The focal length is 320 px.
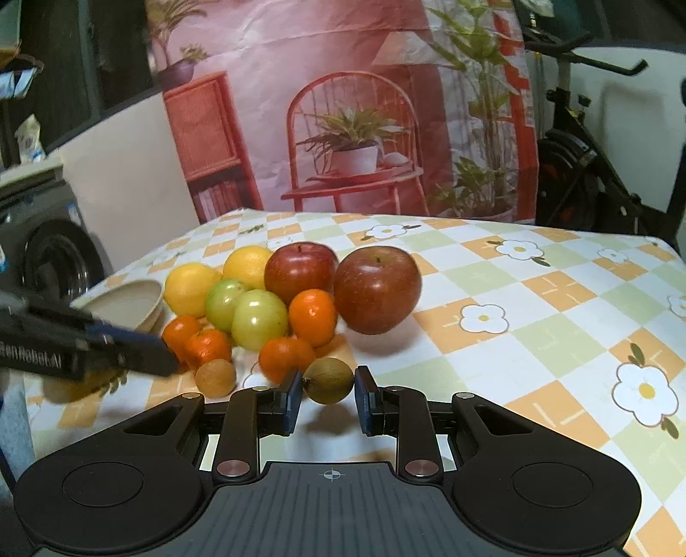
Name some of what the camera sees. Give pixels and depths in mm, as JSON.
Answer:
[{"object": "washing machine", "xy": [56, 256], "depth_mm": 962}, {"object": "checked tablecloth", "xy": [535, 300], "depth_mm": 227}, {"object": "printed backdrop", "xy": [343, 107], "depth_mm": 830}, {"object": "small brown fruit", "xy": [327, 381], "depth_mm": 141}]

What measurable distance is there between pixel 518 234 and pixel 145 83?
154.1cm

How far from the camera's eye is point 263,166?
35.00 inches

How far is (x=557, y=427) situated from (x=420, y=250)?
0.835 feet

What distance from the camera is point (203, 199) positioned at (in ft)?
2.96

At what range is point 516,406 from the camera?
151mm

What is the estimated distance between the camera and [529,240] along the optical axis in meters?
0.32

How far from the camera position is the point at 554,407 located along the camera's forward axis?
0.461ft

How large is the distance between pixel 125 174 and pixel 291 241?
110.1cm

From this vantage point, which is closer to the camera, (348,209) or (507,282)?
(507,282)

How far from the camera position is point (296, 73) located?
758mm

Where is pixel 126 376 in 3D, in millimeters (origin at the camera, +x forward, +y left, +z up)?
(247, 187, -71)

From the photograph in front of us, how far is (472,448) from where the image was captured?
6.7cm

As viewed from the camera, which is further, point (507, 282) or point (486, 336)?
point (507, 282)

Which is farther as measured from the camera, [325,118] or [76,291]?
[76,291]

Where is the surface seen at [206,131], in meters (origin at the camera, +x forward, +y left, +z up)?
(0.803, 0.360, 0.498)

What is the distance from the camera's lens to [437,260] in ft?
1.06

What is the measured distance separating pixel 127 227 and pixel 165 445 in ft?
4.76
